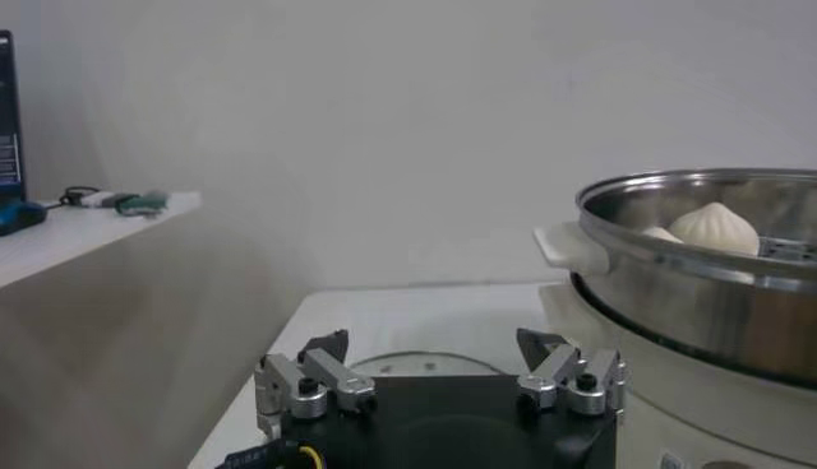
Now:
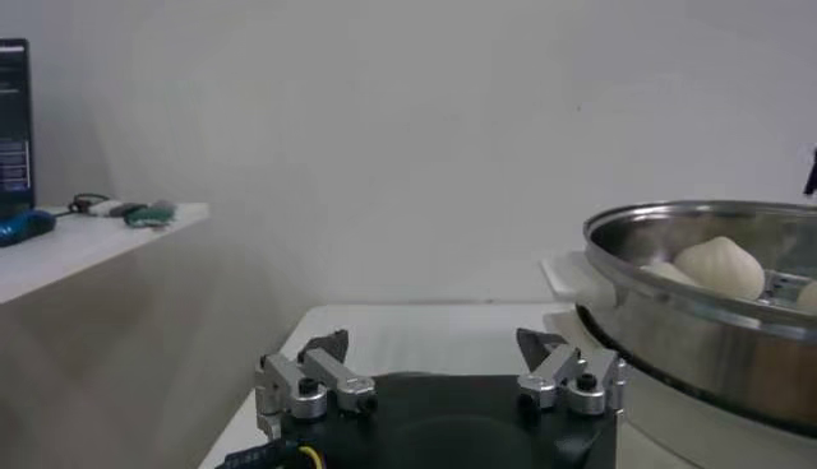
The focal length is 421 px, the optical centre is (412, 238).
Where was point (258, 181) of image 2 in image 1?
[250, 169]
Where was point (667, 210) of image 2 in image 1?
[659, 180]
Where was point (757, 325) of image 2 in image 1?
[751, 280]
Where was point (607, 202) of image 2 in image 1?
[599, 176]
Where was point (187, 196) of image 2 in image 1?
[178, 186]
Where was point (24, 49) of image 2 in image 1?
[8, 41]
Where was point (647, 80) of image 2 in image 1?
[639, 53]
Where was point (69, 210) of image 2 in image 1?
[60, 203]
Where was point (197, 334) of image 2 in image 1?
[195, 325]
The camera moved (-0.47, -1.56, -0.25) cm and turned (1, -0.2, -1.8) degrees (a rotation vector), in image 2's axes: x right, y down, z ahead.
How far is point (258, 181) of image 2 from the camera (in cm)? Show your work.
Match in image 1: (250, 169)
Lens distortion: small
With the camera's turn undone = (250, 169) rotated by (-1, 0.2, 1.8) degrees = (254, 172)
Parallax in y = 172 - 181 = -9 px, too small to triangulate
Estimated depth ≈ 70.6 cm
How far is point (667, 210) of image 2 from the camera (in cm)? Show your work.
Match in image 1: (659, 180)
Lens distortion: small
With the camera's turn undone = (659, 180) rotated by (-1, 0.2, 1.8) degrees = (662, 195)
Parallax in y = 195 - 210 = -15 px
Pixels from centre = 195 - 238 = -43 px
Depth = (focal length * move down - pixels from centre * move ahead) / parallax = (421 * (-1.56) - (-43) * (-0.25)) / (-15) = (-656.76 - 10.75) / (-15) = -667.51 / (-15) = 44.5 cm
